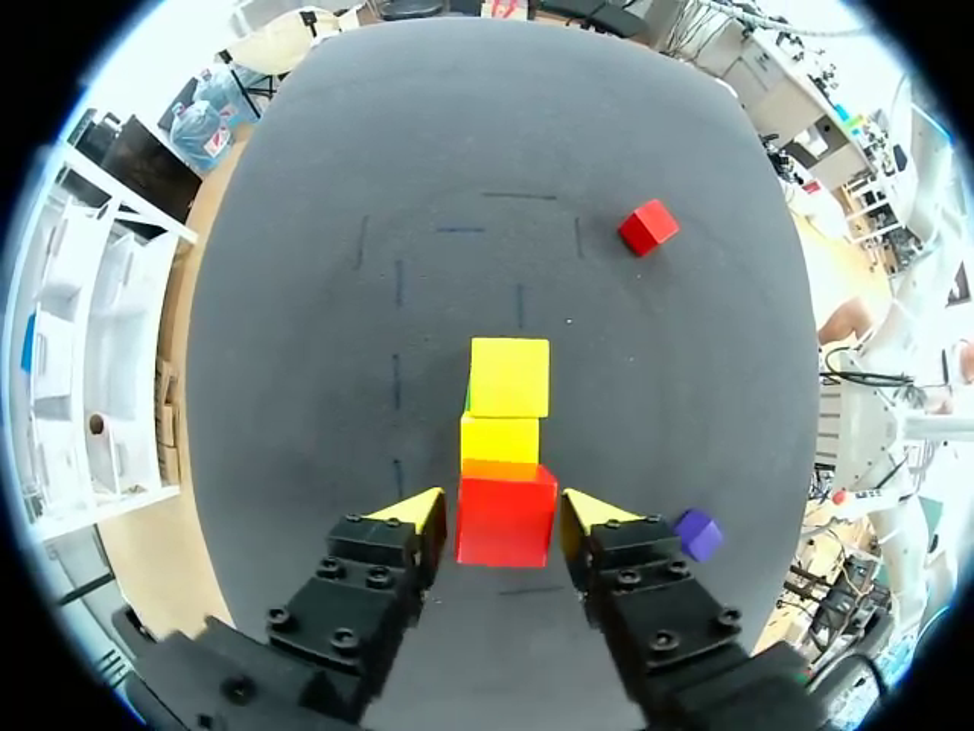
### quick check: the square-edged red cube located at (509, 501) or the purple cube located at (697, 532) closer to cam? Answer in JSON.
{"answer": "square-edged red cube"}

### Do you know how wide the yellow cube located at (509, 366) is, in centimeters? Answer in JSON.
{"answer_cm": 3.0}

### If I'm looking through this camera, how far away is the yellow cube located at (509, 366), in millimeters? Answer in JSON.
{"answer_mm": 123}

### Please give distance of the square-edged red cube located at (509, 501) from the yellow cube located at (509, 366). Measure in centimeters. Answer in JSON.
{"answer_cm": 5.1}

